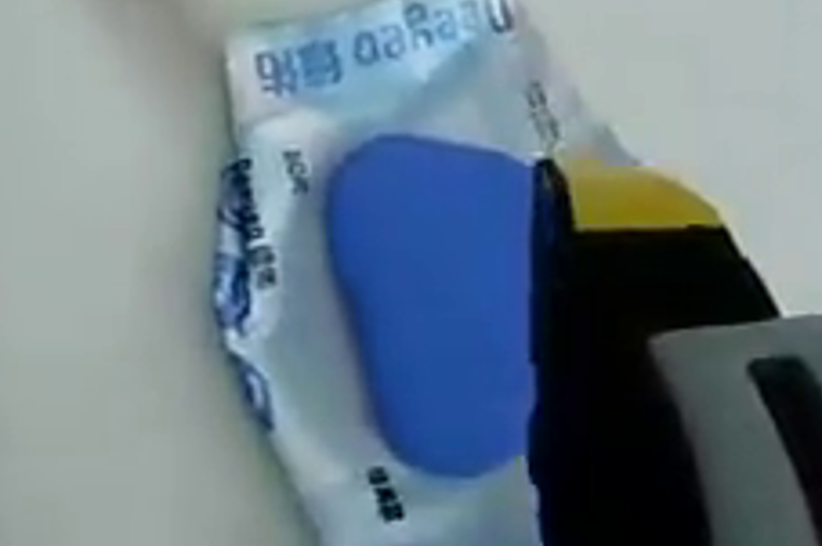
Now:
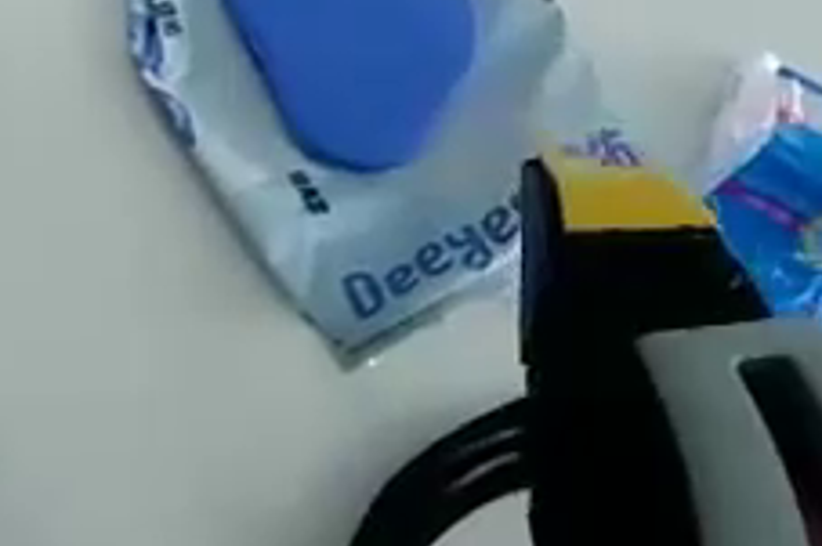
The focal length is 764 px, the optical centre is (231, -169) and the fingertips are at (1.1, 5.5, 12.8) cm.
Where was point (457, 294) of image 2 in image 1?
out of view
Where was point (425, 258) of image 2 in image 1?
out of view
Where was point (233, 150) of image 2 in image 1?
[313, 440]
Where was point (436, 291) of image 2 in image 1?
out of view
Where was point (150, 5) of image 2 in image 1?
[244, 247]
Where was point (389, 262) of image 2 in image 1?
out of view
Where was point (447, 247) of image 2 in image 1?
out of view
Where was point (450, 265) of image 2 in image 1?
out of view
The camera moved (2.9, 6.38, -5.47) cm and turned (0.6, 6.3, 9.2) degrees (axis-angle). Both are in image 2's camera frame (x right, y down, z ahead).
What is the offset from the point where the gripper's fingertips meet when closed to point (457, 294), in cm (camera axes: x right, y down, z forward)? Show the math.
Match in image 1: out of view, so can't triangulate
Depth by eye ≈ 15.4 cm
Right of the camera ≈ 5.5 cm
Down from the camera ≈ 11.2 cm
From the fingertips = (right, down, depth) - fingertips = (5.5, 11.2, 15.4) - (1.1, 5.5, 12.8) = (4.4, 5.7, 2.6) cm
Is that point where the fingertips would close? no
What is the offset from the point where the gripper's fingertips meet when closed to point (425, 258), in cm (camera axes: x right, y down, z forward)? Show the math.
Match in image 1: out of view, so can't triangulate
Depth by eye ≈ 16.9 cm
Right of the camera ≈ 5.0 cm
Down from the camera ≈ 11.0 cm
From the fingertips = (right, down, depth) - fingertips = (5.0, 11.0, 16.9) - (1.1, 5.5, 12.8) = (3.9, 5.5, 4.1) cm
Is that point where the fingertips would close? no
